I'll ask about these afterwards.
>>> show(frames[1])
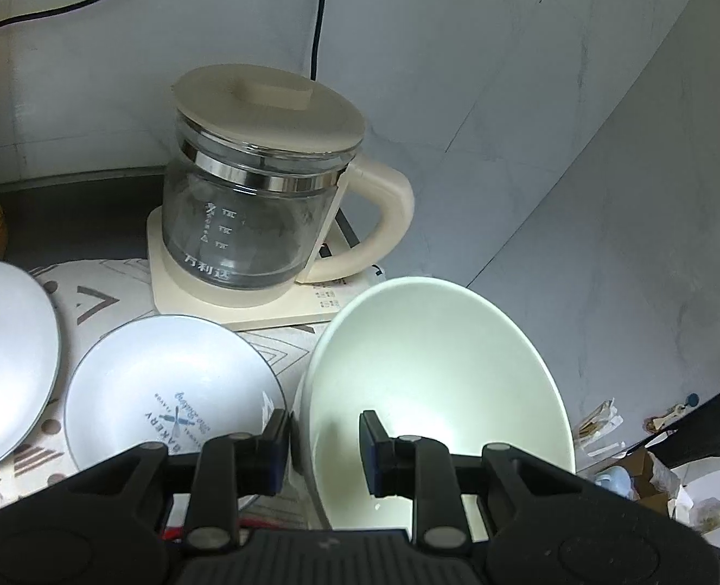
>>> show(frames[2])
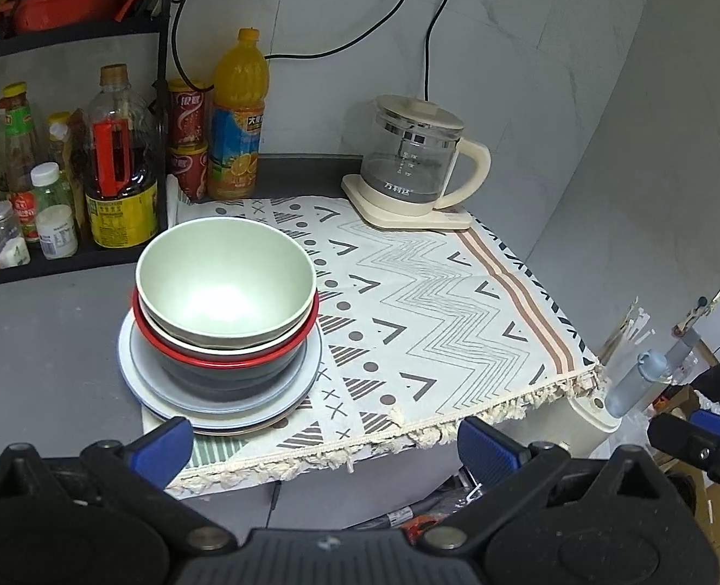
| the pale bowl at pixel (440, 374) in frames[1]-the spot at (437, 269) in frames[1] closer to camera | the pale bowl at pixel (440, 374) in frames[1] |
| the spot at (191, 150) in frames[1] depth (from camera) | 249 mm |
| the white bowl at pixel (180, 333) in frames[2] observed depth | 270 mm |
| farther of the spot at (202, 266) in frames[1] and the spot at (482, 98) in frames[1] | the spot at (482, 98) in frames[1] |
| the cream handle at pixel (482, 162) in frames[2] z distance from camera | 638 mm |
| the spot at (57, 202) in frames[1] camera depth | 333 mm |
